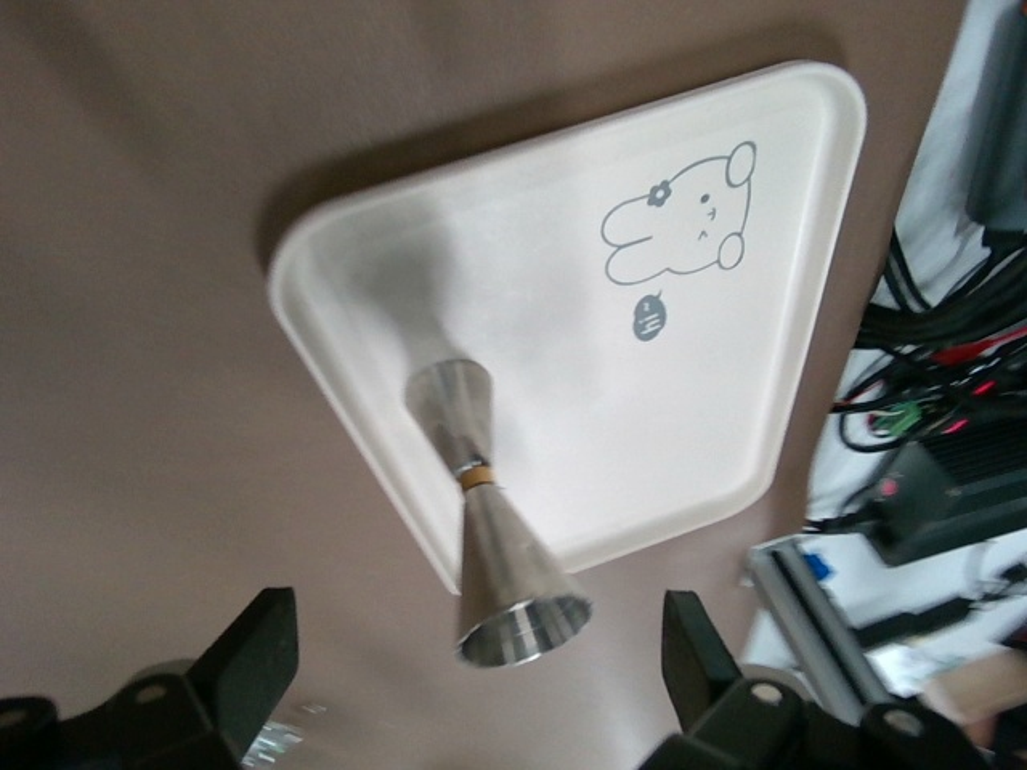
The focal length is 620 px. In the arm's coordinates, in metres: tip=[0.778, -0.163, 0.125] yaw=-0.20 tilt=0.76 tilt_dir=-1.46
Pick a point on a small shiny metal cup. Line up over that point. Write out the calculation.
Small shiny metal cup: at (490, 538)
Going straight down, the gripper lands at: (401, 333)
Error right in the picture ≈ 0.012 m
Error up in the picture ≈ -0.020 m
Picture right, in the arm's axes = (cos(yaw), sin(yaw)) = (cos(-0.20), sin(-0.20)) = (0.980, -0.199)
Picture up, in the arm's axes = (-sin(yaw), cos(yaw)) = (0.199, 0.980)
Move = error right × picture right + error up × picture up = 0.012 × (0.980, -0.199) + (-0.020) × (0.199, 0.980) = (0.008, -0.022) m
Target = tip + move = (0.778, -0.163) + (0.008, -0.022) = (0.786, -0.185) m
Distance to move = √(0.008² + (-0.022)²) = 0.023 m
Lined up before moving (within 0.02 m)? 0.023 ≥ 0.02, so no
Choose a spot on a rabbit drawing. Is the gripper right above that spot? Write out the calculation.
Rabbit drawing: at (687, 222)
Going straight down, the gripper lands at: (401, 333)
Error right in the picture ≈ 0.118 m
Error up in the picture ≈ 0.030 m
Picture right, in the arm's axes = (cos(yaw), sin(yaw)) = (cos(-0.20), sin(-0.20)) = (0.980, -0.199)
Picture up, in the arm's axes = (-sin(yaw), cos(yaw)) = (0.199, 0.980)
Move = error right × picture right + error up × picture up = 0.118 × (0.980, -0.199) + 0.030 × (0.199, 0.980) = (0.122, 0.006) m
Target = tip + move = (0.778, -0.163) + (0.122, 0.006) = (0.900, -0.157) m
Distance to move = √(0.122² + 0.006²) = 0.122 m
Lined up (within 0.02 m)? 0.122 ≥ 0.02, so no
